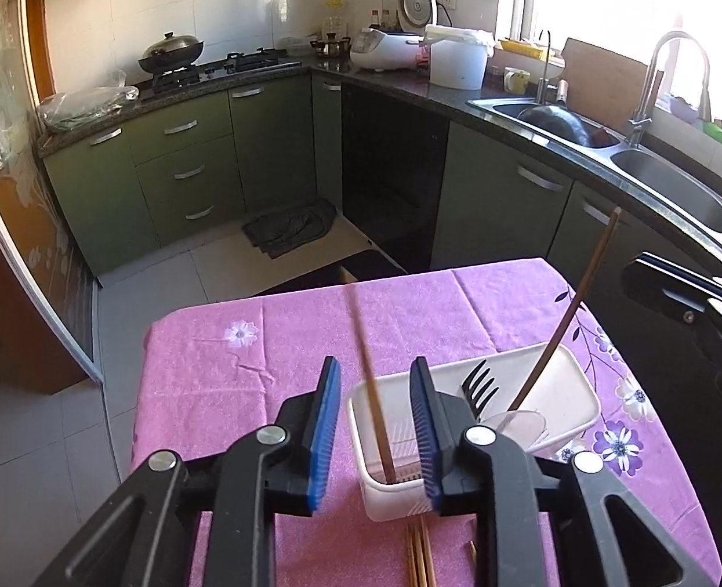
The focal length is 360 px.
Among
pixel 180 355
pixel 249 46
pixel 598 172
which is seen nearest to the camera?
pixel 180 355

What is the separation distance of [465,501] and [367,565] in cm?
25.0

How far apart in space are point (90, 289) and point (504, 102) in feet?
6.172

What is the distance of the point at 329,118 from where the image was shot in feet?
4.760

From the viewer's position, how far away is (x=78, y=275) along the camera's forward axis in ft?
4.051

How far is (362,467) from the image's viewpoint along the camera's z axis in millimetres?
157

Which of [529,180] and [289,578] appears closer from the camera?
[289,578]

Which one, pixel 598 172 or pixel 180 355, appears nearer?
pixel 180 355

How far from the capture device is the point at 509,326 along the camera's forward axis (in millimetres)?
418

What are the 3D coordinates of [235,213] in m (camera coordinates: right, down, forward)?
(-0.638, -0.398, 1.695)

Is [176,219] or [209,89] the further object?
[176,219]

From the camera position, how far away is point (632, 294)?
0.122 metres

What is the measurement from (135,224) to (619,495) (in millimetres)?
1782

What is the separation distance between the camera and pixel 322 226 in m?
1.788

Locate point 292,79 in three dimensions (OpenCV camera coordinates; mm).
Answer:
(-318, -965, 1386)

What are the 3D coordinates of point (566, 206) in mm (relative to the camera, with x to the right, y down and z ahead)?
(461, -193, 688)

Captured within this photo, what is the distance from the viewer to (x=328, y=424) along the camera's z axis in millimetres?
94

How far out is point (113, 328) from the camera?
1306 mm

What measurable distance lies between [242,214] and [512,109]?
1.346 metres

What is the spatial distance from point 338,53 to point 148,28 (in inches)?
41.60

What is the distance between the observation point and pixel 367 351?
0.394 m

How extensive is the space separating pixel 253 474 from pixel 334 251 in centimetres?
161.7

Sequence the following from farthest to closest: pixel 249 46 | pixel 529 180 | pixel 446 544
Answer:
pixel 249 46 > pixel 529 180 > pixel 446 544
